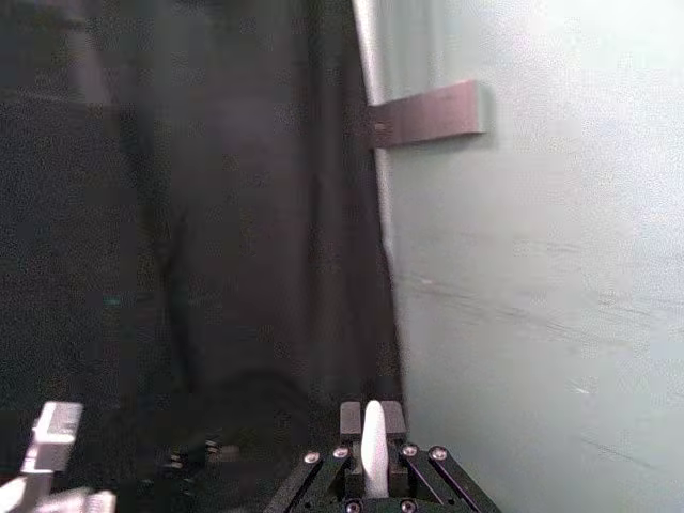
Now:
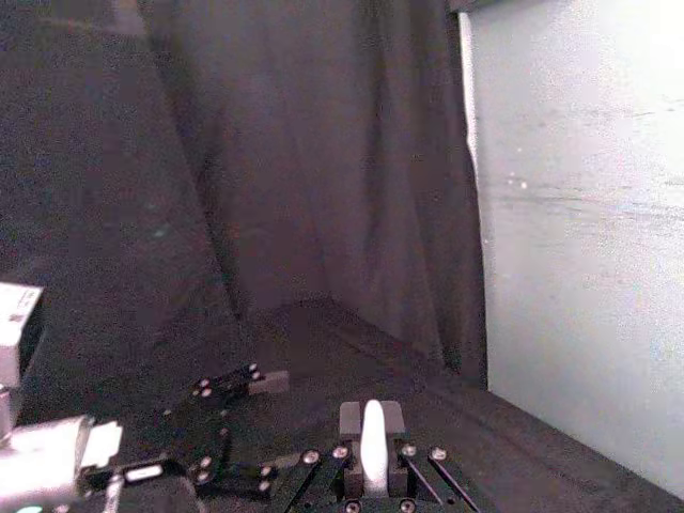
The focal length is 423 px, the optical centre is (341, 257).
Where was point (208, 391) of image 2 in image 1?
[178, 464]
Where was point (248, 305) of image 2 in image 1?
[199, 379]
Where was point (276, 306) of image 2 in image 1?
[224, 379]
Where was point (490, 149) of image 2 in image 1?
[402, 251]
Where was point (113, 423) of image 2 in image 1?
[106, 493]
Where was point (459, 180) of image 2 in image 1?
[378, 274]
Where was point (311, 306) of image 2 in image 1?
[255, 379]
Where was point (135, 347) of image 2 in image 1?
[95, 421]
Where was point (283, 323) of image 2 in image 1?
[230, 396]
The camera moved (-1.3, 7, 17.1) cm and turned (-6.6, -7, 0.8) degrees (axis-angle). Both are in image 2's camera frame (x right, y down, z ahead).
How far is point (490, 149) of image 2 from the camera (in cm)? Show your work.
Same point in image 1: (402, 251)
Lens distortion: small
Without the rotation = (402, 251) rotated by (6.6, 7, -0.8) degrees = (456, 200)
Shift in y = 200 - 149 = 51 px
Pixels from centre = 200 - 257 = -57 px
Depth = (focal length · move down - pixels from centre · move ahead) / shift = (423 · 7 - (-57) · 17.1) / 51 = (2961 - (-974.7)) / 51 = 3935.7 / 51 = 77.2 cm
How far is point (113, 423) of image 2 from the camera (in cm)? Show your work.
Same point in image 1: (106, 493)
Lens distortion: small
Without the rotation = (106, 493) rotated by (6.6, 7, -0.8) degrees = (182, 425)
Shift in x = 182 - 113 = 69 px
Pixels from centre = 182 - 341 = -159 px
Depth = (focal length · move right - pixels from centre · move ahead) / shift = (423 · (-1.3) - (-159) · 17.1) / 69 = (-549.9 - (-2718.9)) / 69 = 2169 / 69 = 31.4 cm
